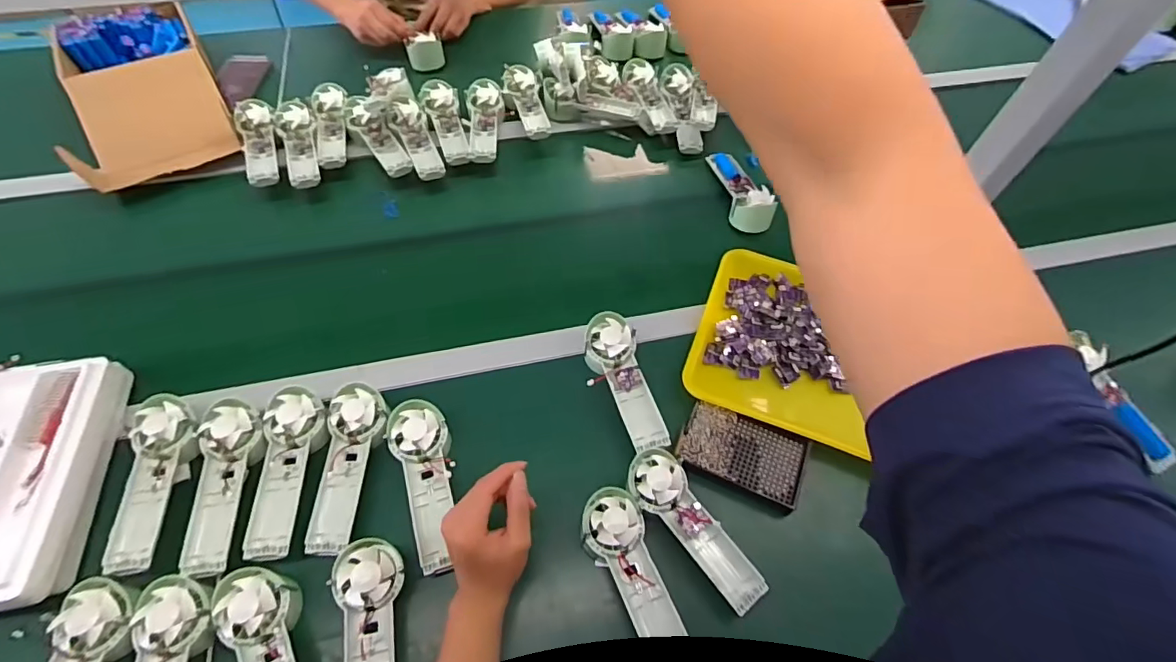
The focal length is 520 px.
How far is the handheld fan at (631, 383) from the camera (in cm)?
62.4
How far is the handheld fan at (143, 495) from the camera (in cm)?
54.2
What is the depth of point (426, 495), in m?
0.543
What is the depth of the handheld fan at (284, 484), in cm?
55.1
